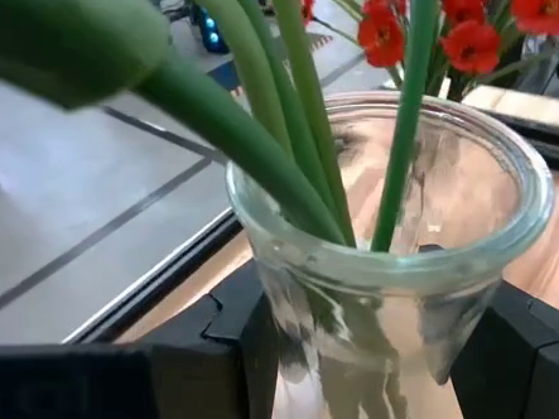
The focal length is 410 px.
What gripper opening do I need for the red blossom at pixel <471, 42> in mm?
31
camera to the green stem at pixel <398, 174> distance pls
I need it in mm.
80
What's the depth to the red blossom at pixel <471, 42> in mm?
240
